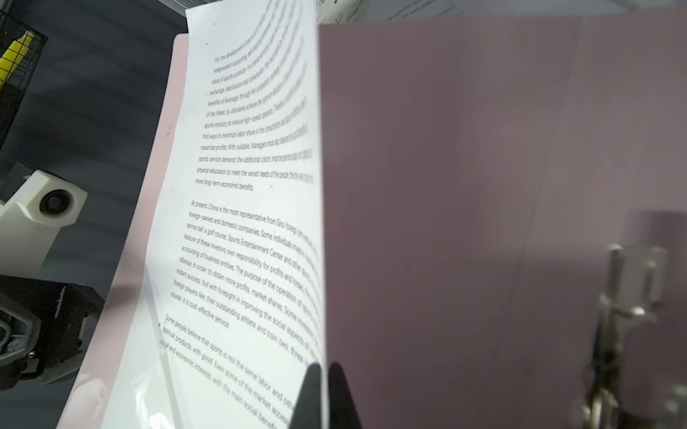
depth at pixel 278,329 (centimetres) = 12
pixel 685,406 z-depth (centimetres) = 8
pixel 151,48 depth beyond pixel 208,297 (centimetres) = 44
lens-to-pixel 64,99 distance (centimetres) = 51
pixel 25,124 observed depth (centimetres) = 49
